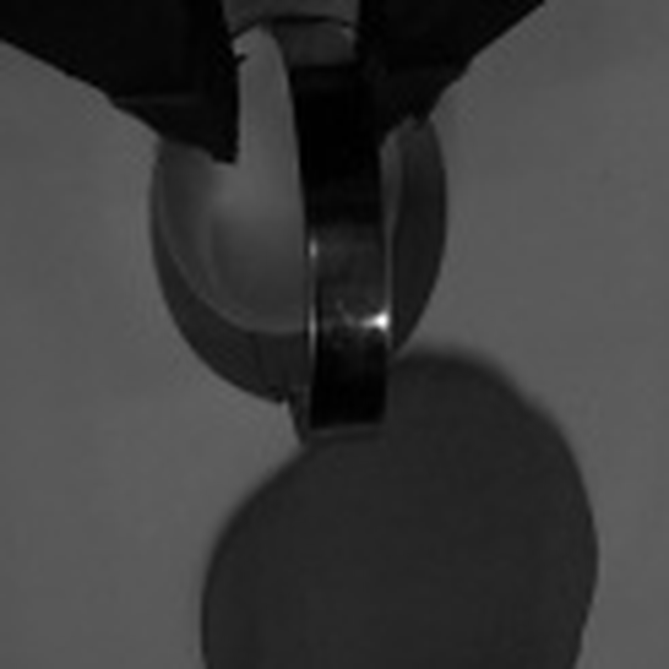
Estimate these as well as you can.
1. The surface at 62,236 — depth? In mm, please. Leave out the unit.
188
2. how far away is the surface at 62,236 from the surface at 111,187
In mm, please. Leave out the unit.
14
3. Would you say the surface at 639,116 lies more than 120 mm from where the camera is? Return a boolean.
true
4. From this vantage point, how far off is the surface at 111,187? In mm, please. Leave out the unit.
188
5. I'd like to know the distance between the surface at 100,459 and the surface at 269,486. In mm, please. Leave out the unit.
40
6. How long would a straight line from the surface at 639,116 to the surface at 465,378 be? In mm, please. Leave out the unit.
66
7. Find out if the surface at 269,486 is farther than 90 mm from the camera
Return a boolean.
true
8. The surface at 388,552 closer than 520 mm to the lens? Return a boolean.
true
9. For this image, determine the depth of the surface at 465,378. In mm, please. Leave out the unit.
208
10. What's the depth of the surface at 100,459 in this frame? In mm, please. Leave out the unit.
202
